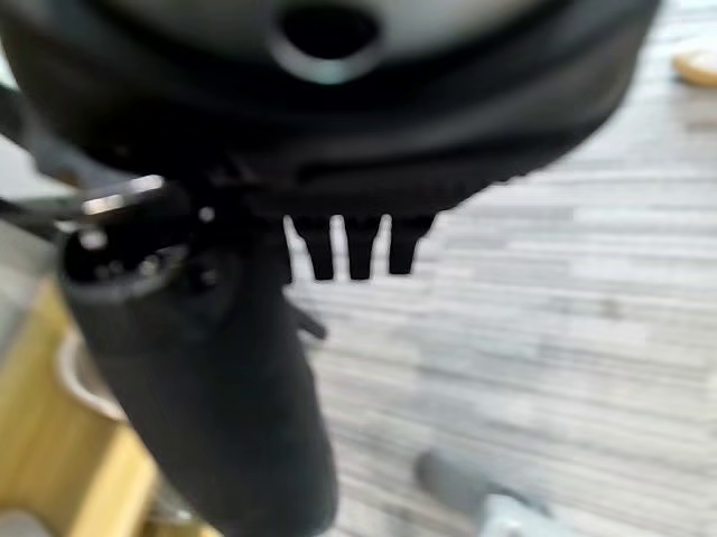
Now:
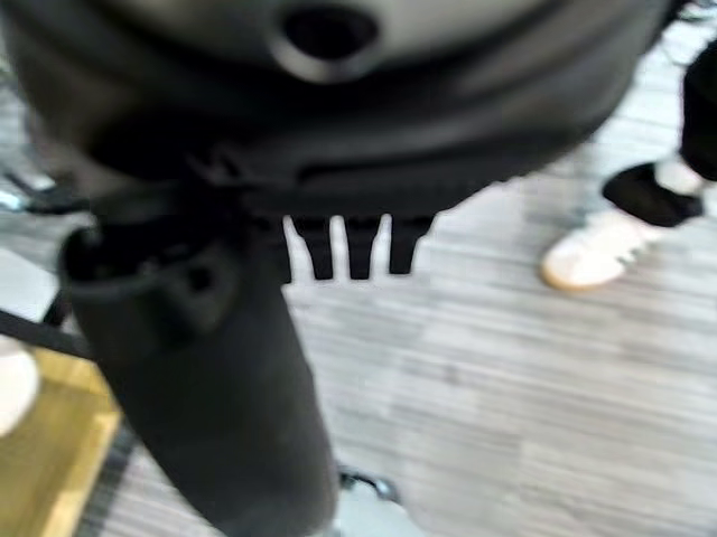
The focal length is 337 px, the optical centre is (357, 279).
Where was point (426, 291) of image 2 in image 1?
[568, 226]
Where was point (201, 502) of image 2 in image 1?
on the gripper
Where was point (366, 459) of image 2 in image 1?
[515, 398]
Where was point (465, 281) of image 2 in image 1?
[617, 209]
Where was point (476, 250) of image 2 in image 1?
[628, 174]
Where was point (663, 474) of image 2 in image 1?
out of view
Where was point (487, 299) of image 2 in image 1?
[649, 225]
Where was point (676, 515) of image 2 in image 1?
out of view
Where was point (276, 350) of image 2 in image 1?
on the gripper
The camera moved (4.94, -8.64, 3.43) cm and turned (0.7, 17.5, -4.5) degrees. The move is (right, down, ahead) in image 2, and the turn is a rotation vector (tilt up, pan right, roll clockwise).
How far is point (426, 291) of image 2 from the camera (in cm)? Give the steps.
In image 1: (568, 226)
Lens distortion: small
Corrected for the turn = (568, 226) rotated by (-0.7, -17.5, 4.5) degrees = (447, 247)
Parallax in y = 247 - 291 = -44 px
Pixels from centre = 247 - 279 = -32 px
Depth = (focal length * move down - pixels from centre * move ahead) / parallax = (337 * (-8.64) - (-32) * 3.43) / (-44) = (-2911.68 - (-109.76)) / (-44) = -2801.92 / (-44) = 63.7 cm
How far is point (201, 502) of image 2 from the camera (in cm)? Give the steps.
In image 1: it moves with the camera, so can't triangulate
Estimated depth: about 7.0 cm
